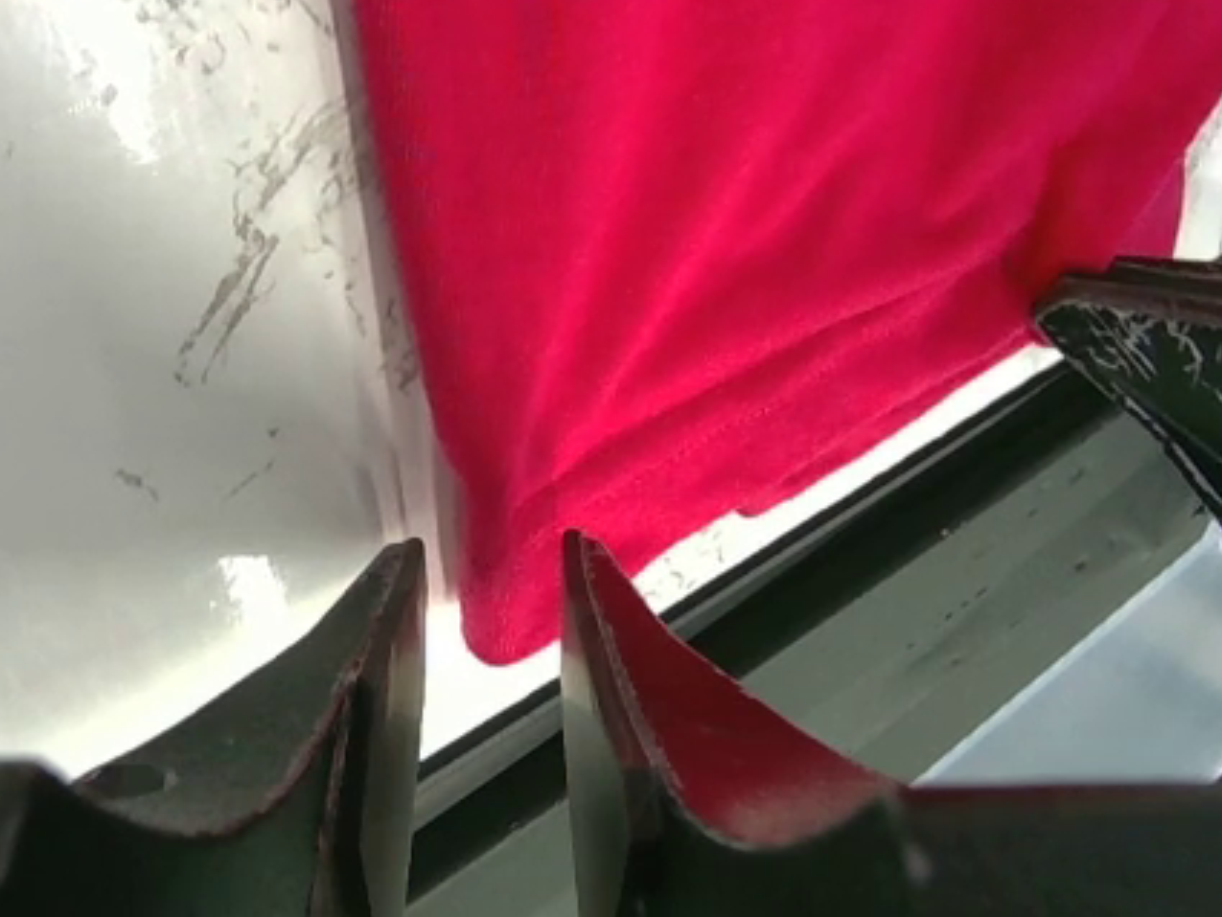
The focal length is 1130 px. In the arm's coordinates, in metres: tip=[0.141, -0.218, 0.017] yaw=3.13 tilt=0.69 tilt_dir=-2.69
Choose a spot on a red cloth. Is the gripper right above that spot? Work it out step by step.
Red cloth: at (786, 44)
Spot straight below the gripper: (467, 543)
Gap right in the image ≈ 0.053 m
Gap up in the image ≈ 0.058 m
Image right, in the arm's axes = (cos(yaw), sin(yaw)) = (cos(3.13), sin(3.13)) = (-1.000, 0.012)
Image up, in the arm's axes = (-sin(yaw), cos(yaw)) = (-0.012, -1.000)
Move = gap right · image right + gap up · image up = 0.053 · (-1.000, 0.012) + 0.058 · (-0.012, -1.000) = (-0.054, -0.057) m
Goal = tip + move = (0.141, -0.218) + (-0.054, -0.057) = (0.087, -0.275) m
Length of the move = √((-0.054)² + (-0.057)²) = 0.079 m
Lined up (within 0.02 m)? 0.079 ≥ 0.02, so no
